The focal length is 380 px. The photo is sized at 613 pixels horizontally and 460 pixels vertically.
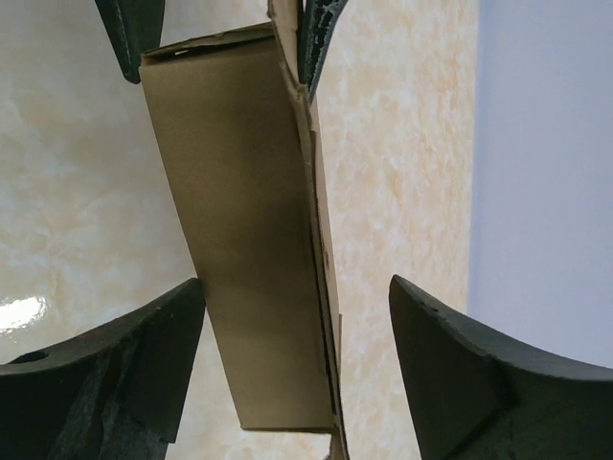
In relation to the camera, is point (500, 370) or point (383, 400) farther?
point (383, 400)

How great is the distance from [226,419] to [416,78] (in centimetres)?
45.7

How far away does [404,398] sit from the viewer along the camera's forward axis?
607 millimetres

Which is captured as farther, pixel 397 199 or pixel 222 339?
pixel 397 199

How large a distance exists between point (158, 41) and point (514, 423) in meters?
0.141

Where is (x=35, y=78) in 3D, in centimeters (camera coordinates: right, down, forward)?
(-15.4, -8.8, 21.1)

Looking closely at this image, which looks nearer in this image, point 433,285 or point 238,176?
point 238,176

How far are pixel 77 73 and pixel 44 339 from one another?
0.544ft

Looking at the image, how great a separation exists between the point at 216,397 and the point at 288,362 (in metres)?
0.220

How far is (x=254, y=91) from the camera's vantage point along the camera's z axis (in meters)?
0.111

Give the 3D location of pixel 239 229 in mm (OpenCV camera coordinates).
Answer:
(-23, -1, 131)

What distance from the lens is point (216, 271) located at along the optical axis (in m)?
0.141

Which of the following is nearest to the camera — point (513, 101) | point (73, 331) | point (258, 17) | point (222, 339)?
point (222, 339)

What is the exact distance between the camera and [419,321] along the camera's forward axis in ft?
0.367

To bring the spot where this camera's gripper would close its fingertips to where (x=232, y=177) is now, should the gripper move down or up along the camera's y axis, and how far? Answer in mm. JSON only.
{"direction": "up", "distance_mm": 38}

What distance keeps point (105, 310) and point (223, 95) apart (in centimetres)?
20.7

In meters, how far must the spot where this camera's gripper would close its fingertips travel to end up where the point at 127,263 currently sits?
0.167

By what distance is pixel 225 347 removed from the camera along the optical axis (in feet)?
0.502

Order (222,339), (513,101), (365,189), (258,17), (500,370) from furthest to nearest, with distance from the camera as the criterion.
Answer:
(513,101)
(365,189)
(258,17)
(222,339)
(500,370)

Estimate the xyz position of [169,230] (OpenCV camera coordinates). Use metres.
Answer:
(-0.103, -0.002, 0.281)

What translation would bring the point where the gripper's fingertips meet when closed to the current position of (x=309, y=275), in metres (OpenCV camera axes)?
(0.005, -0.005, -0.015)

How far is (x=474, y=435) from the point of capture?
0.252ft

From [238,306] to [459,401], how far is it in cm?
8.6

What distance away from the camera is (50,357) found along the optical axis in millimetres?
71

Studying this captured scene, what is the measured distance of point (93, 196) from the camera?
0.790 ft

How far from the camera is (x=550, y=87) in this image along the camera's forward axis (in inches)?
22.01

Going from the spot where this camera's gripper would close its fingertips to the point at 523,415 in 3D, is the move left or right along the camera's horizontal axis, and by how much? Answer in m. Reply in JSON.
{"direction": "right", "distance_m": 0.039}
